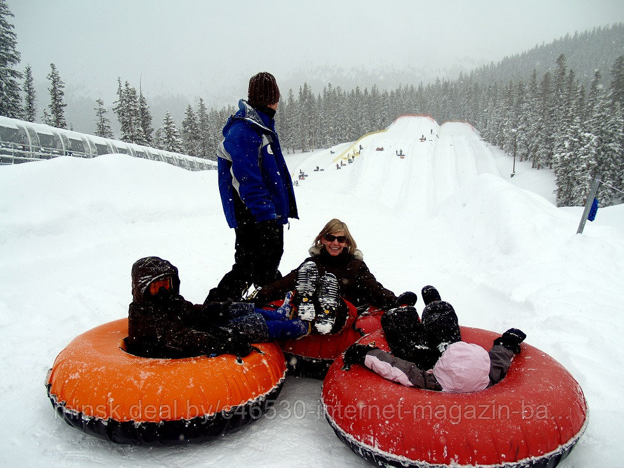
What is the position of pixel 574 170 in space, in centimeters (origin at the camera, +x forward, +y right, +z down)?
(3086, 2265, -545)

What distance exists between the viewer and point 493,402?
6.08ft

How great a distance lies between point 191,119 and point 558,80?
47654 millimetres

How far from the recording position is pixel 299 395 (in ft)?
8.98

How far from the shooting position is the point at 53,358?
2.94 m

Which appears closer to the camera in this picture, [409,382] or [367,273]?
[409,382]

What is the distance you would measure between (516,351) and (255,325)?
186cm

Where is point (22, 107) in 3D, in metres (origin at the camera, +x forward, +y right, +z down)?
(26.81, -21.74, -9.52)

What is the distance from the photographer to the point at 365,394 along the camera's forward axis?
204cm

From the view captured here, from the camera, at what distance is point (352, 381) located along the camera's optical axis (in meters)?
2.20

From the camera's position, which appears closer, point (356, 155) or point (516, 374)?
point (516, 374)

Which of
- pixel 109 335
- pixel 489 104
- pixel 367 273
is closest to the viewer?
pixel 109 335

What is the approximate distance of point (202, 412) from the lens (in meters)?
1.99

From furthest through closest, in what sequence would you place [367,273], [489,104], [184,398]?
[489,104] > [367,273] > [184,398]

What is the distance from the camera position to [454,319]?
8.43 ft

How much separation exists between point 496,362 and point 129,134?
40904mm

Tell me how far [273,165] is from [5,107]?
29.2 meters

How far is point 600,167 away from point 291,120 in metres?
45.3

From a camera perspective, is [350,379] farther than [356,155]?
No

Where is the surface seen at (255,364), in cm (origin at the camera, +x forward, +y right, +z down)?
(229, -37, 84)

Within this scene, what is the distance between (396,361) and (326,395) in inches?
19.2

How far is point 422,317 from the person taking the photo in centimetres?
267

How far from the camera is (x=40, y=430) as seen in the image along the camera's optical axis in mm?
2156
